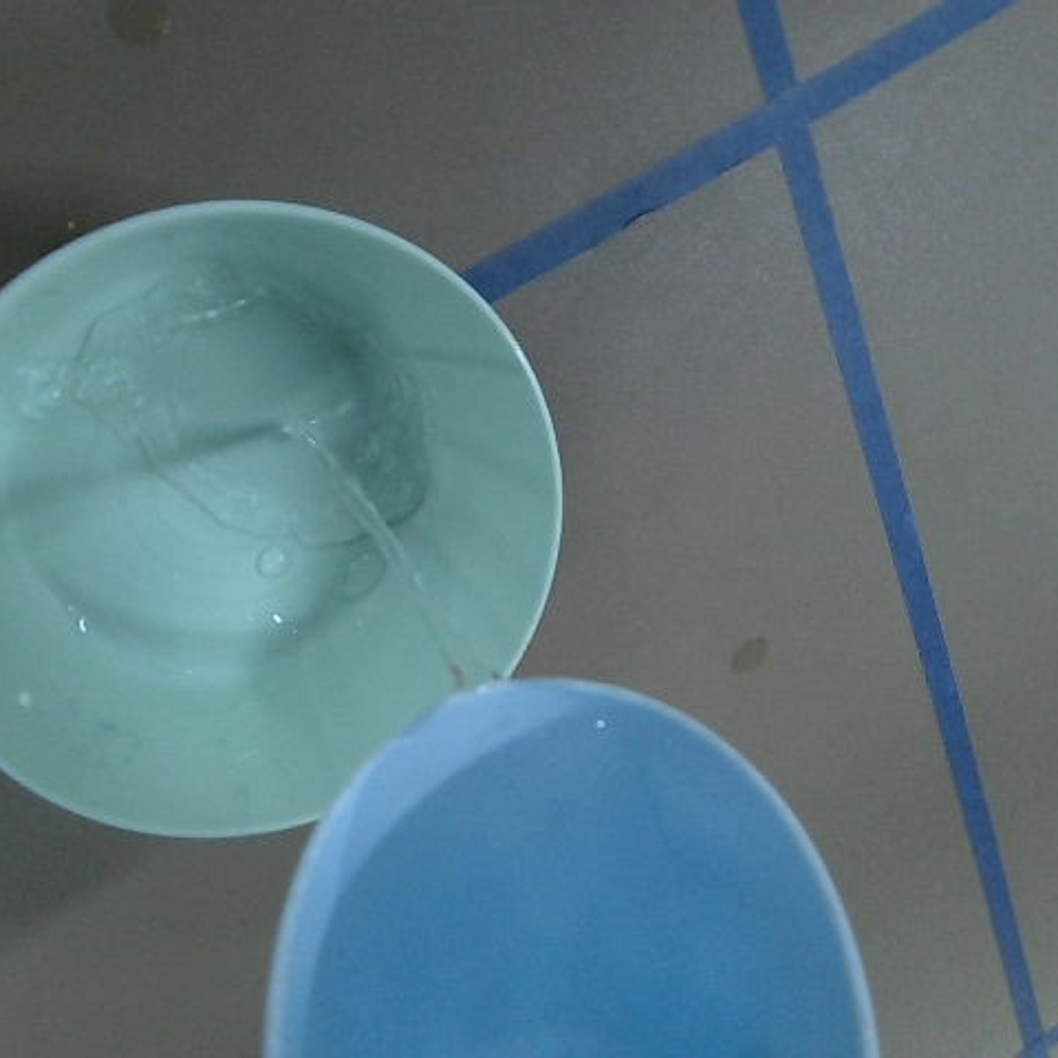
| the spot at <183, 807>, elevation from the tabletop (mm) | 41 |
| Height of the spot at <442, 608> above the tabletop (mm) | 26 |
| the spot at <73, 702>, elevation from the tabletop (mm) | 23 |
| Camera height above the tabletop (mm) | 217 |
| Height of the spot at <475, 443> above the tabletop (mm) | 26 |
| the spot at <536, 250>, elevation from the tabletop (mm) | 0 |
